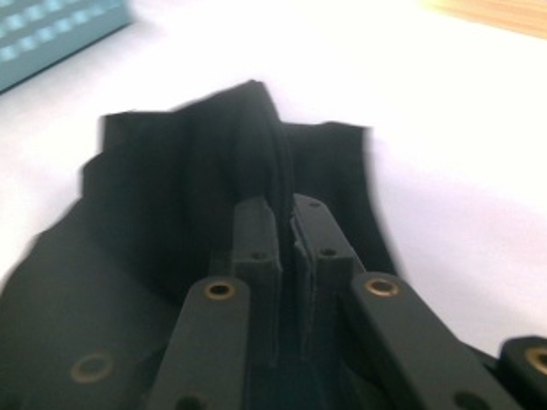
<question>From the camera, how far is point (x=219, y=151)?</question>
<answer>16.1 centimetres.</answer>
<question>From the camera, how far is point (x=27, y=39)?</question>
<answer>26.1 centimetres.</answer>
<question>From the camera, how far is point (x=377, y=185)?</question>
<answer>18.8 centimetres.</answer>
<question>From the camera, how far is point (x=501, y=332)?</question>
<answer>14.3 centimetres.</answer>
